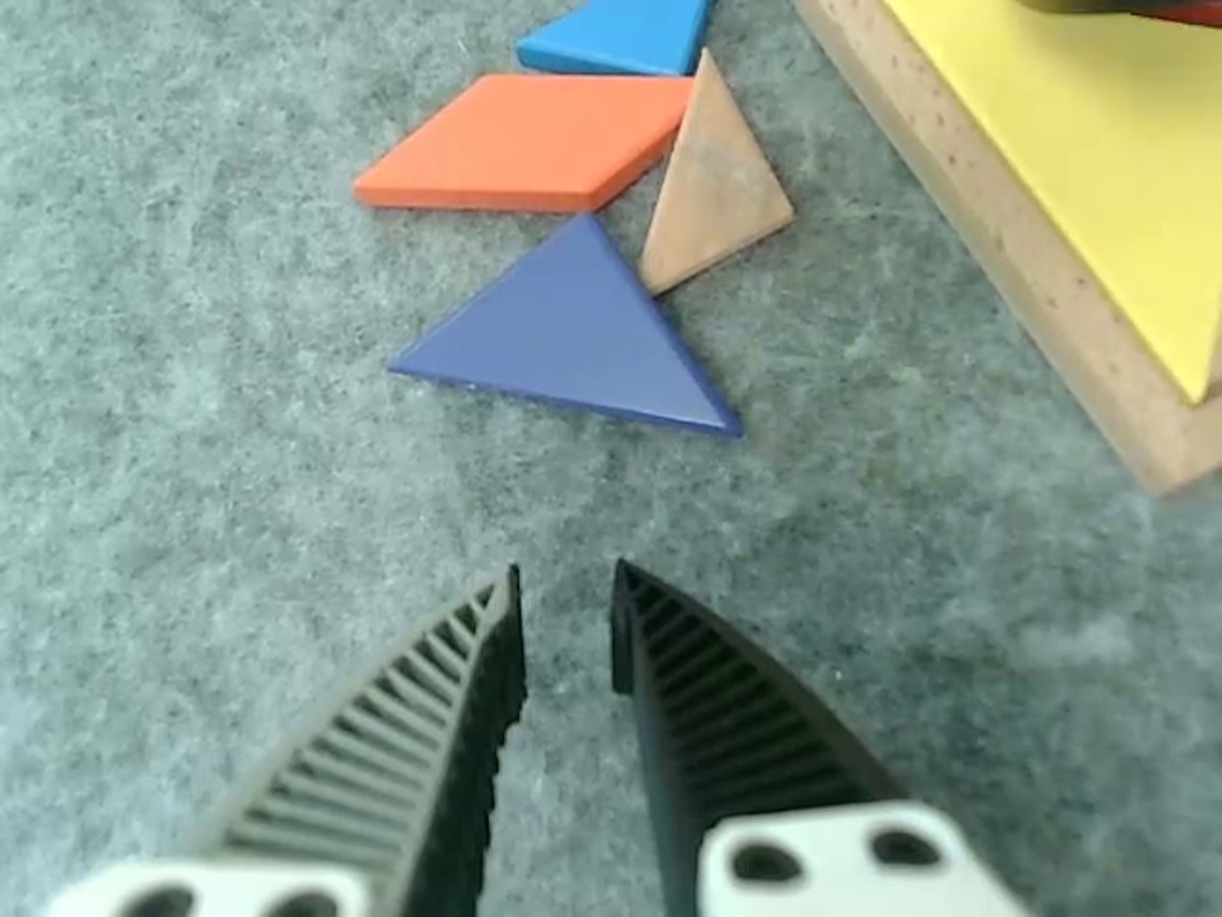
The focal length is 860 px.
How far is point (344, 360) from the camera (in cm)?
17.3
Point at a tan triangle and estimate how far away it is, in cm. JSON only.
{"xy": [716, 182], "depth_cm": 15.8}
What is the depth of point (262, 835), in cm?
7.9
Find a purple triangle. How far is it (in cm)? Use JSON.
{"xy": [564, 335], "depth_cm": 15.5}
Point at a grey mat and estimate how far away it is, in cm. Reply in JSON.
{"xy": [193, 480], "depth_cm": 17.2}
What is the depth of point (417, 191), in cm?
17.2
